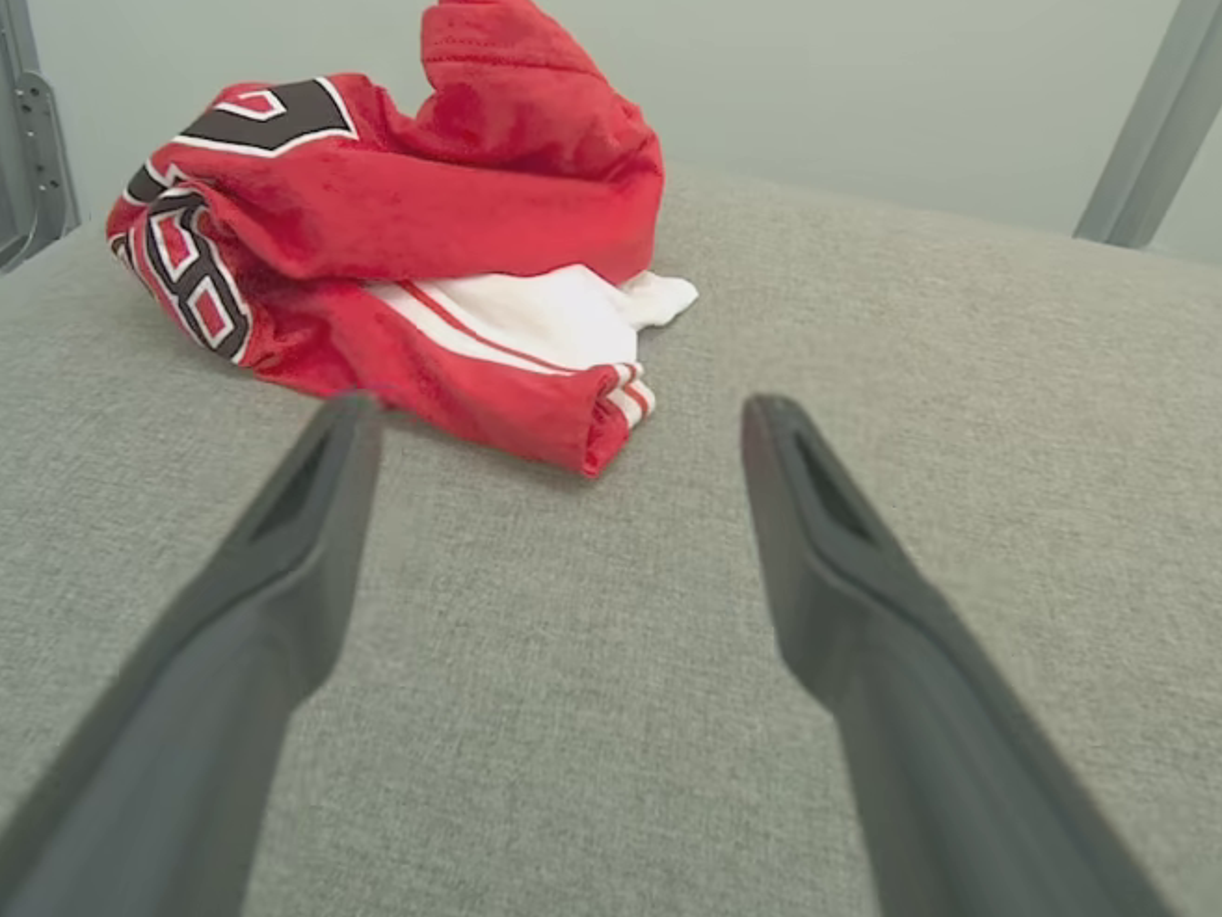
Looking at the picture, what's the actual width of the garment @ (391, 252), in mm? Roughly 151 mm.
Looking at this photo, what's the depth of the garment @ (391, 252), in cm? Estimated at 27.3 cm.
